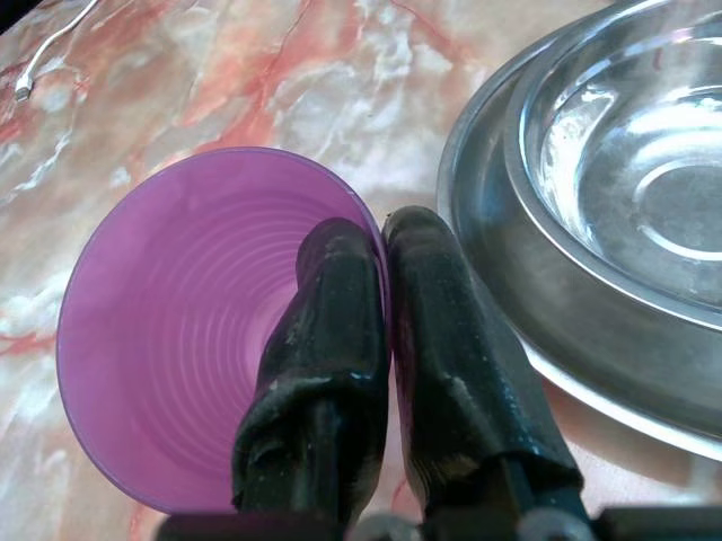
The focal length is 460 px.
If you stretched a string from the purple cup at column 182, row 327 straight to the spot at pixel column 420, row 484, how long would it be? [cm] About 8.9 centimetres.
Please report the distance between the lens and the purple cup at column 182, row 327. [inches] About 5.3 inches.
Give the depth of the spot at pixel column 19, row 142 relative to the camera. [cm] About 40.1 centimetres.
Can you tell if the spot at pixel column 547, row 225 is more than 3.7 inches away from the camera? Yes.
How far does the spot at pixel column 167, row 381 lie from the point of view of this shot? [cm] About 12.5 centimetres.
